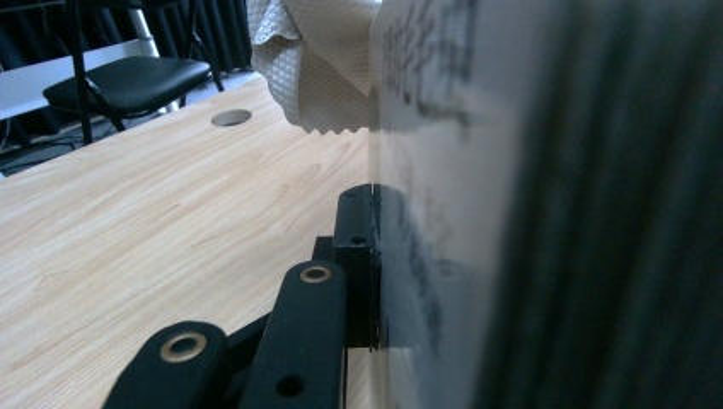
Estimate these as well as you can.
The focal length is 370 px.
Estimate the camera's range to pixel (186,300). Roughly 24.0 cm
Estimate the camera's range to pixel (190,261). Roughly 26.8 cm
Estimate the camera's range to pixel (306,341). Roughly 6.4 cm
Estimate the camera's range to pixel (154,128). Roughly 44.5 cm
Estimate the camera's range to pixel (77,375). Roughly 20.3 cm
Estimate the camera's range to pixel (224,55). Roughly 222.7 cm
